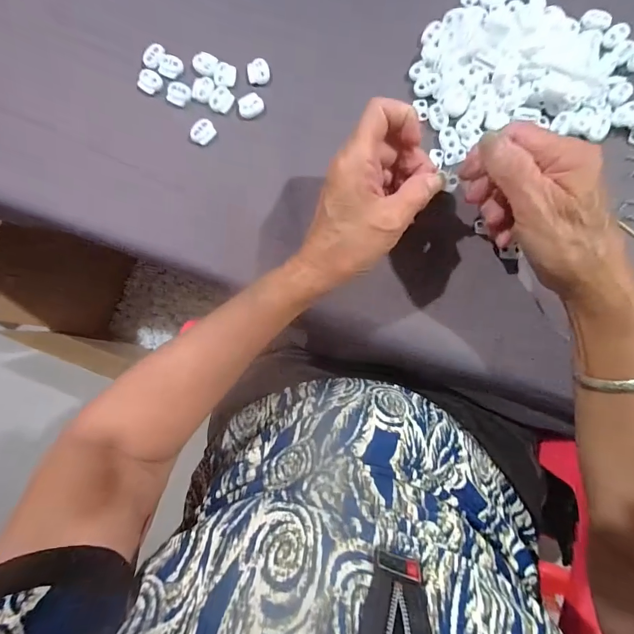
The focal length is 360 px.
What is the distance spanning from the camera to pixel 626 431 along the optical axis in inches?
9.20

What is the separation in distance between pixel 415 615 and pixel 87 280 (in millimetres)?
854

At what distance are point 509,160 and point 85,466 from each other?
34.2cm

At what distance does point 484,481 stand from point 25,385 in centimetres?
133.2

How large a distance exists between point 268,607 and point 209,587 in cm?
3.4

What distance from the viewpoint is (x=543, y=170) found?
22.6cm

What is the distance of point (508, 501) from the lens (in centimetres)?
31.8

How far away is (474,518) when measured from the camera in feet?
0.91

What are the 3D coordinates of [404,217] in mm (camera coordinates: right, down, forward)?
(57, -65, 238)

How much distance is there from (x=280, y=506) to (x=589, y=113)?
1.253 ft

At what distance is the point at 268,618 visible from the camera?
0.551 feet

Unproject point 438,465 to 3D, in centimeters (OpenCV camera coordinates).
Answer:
(9.6, 11.7, 28.6)

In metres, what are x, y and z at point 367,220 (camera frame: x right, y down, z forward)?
(0.033, -0.063, 0.234)

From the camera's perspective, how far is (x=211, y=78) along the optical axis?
1.068 feet

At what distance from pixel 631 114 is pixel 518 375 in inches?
9.06

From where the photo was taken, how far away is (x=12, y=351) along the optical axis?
3.519 ft

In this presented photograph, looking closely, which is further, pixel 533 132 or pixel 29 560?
pixel 533 132

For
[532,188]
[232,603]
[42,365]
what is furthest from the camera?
[42,365]

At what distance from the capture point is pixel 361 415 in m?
0.31

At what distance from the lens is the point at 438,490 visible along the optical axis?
0.27 metres

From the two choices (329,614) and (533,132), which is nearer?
(329,614)

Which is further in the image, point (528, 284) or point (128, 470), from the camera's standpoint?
point (528, 284)

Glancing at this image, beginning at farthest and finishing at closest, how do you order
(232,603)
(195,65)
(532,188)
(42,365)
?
(42,365), (195,65), (532,188), (232,603)
